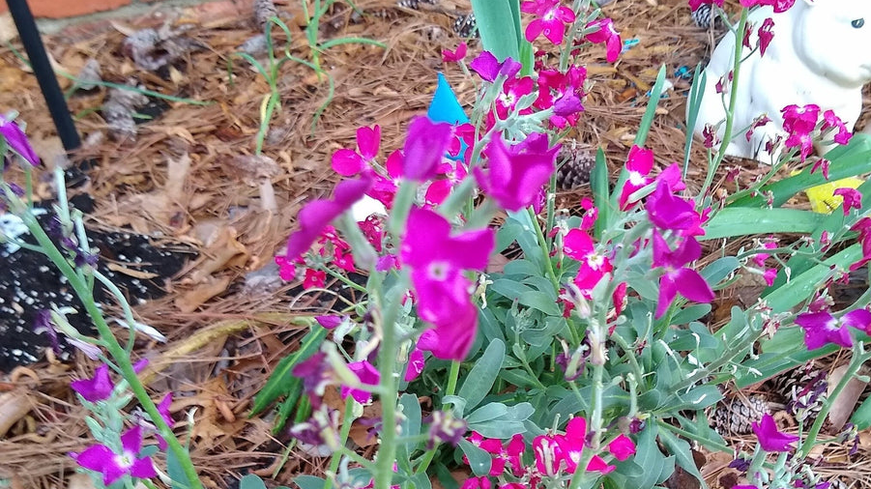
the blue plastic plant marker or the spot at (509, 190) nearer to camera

That's the spot at (509, 190).

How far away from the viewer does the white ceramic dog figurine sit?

Looks like 1.40 meters.

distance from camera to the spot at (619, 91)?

It's roughly 1.64 meters from the lens.

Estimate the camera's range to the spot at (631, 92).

The depth is 1.64 meters.

